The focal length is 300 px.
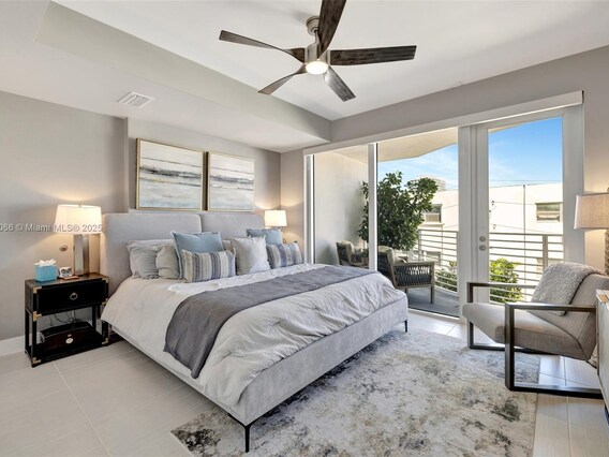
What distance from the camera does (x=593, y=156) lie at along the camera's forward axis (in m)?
2.65

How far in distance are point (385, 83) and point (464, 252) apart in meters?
2.16

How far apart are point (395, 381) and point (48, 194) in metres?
3.68

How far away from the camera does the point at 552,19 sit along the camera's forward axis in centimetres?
230

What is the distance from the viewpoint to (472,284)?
2.85 meters

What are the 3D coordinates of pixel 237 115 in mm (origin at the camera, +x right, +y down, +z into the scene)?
(-770, -1305, 3448)

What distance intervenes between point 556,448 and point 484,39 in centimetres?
297

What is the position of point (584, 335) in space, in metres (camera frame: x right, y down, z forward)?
(1.91, 0.72, 2.01)

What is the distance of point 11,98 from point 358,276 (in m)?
3.71

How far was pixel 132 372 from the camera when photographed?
2.45m

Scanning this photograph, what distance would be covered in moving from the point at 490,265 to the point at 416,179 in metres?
1.37

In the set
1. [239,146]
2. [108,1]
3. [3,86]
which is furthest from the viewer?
[239,146]

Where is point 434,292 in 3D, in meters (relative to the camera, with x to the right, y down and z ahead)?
(1.72, 0.84, 3.91)

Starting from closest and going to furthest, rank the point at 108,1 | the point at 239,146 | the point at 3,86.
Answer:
1. the point at 108,1
2. the point at 3,86
3. the point at 239,146

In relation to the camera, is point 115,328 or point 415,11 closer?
point 415,11

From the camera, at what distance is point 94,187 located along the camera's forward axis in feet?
11.0

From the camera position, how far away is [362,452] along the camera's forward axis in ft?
5.21

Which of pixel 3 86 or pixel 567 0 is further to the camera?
pixel 3 86

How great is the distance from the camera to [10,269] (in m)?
2.84

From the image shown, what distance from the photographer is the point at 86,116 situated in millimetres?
3268

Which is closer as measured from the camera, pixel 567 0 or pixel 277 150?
pixel 567 0

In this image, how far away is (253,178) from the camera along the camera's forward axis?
189 inches

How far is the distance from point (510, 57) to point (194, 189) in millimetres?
3822
